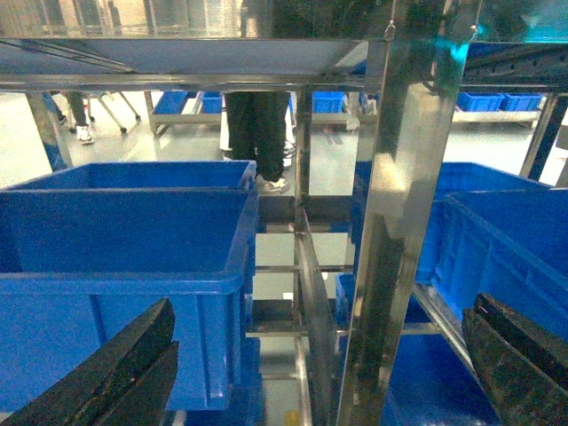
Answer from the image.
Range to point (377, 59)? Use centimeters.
Looks like 17.3 cm.
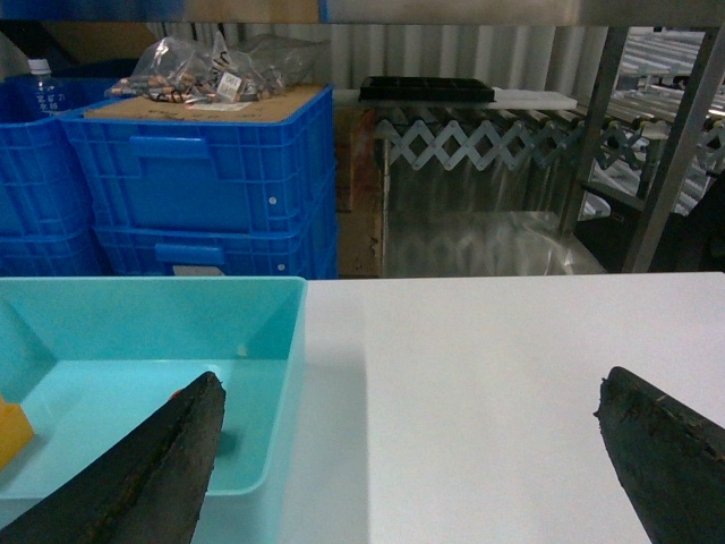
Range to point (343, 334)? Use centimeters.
Looks like 54.0 cm.
